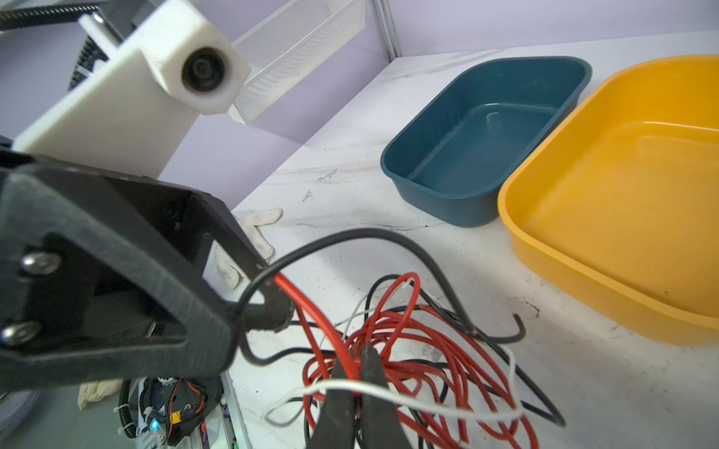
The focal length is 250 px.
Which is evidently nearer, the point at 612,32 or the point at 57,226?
the point at 57,226

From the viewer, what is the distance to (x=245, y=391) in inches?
11.42

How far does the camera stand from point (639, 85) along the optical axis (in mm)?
259

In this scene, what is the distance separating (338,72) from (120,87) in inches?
25.74

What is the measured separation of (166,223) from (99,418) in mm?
442

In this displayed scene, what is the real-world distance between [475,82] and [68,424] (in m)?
0.783

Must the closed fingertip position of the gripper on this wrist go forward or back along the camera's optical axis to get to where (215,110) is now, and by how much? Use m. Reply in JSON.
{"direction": "forward", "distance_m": 0.031}

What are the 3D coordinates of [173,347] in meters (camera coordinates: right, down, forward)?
(-0.054, 0.036, 0.075)

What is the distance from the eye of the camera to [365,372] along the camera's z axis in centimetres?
7.9

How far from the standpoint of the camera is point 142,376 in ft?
0.247

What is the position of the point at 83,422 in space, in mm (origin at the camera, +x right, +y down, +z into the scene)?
(-394, 280, 366)

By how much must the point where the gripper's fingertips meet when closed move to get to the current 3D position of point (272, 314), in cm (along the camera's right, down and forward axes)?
(-3.7, -0.8, 2.3)

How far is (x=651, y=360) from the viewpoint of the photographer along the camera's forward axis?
176mm

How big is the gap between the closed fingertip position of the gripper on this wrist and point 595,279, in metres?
0.172

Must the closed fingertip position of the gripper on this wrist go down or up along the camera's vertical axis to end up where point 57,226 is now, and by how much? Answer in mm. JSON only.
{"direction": "up", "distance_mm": 48}

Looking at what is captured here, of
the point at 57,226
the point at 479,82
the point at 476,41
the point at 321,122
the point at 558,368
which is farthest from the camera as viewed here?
the point at 321,122

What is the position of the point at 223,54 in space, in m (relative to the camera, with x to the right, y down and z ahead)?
(-0.059, -0.069, 0.113)

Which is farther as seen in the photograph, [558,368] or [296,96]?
[296,96]

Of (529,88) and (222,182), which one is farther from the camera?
(222,182)

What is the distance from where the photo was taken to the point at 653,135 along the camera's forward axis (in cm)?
26.7

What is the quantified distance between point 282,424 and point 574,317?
0.278 m

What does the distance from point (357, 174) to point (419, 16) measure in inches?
18.17

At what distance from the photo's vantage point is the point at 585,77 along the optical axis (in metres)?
0.272

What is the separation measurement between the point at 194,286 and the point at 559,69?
1.415 ft

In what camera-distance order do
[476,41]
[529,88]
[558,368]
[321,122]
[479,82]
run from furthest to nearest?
1. [321,122]
2. [476,41]
3. [479,82]
4. [529,88]
5. [558,368]

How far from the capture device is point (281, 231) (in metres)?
0.448

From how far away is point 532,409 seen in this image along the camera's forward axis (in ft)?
0.605
